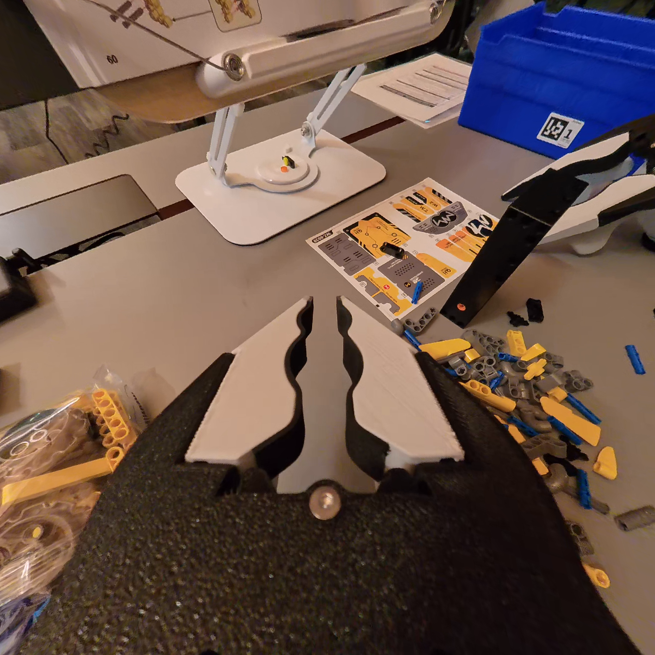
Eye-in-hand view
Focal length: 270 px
Query: Where along the depth axis is pixel column 508, row 420, counting from the camera, in cm?
Result: 18.6
Query: What distance separates pixel column 508, row 420 from pixel column 102, row 240, in cm?
Result: 40.8
Query: Estimate depth: pixel column 34, row 302. (in cm)
Result: 23.6
Query: Depth to pixel column 452, row 415, please. (in cm)
Result: 7.4
Query: Where along the depth axis is pixel column 102, row 240, counting from the camera, in cm?
Result: 29.3
Query: How far back from the lens is pixel column 91, row 75, in cm?
Result: 13.3
Query: What is the depth value of pixel column 299, row 409, in cm?
Result: 7.5
